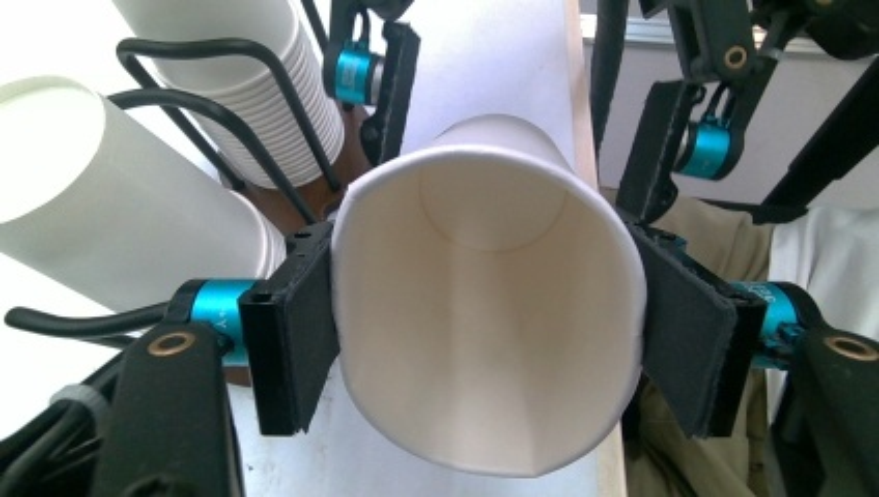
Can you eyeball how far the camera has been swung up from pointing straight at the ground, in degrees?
24 deg.
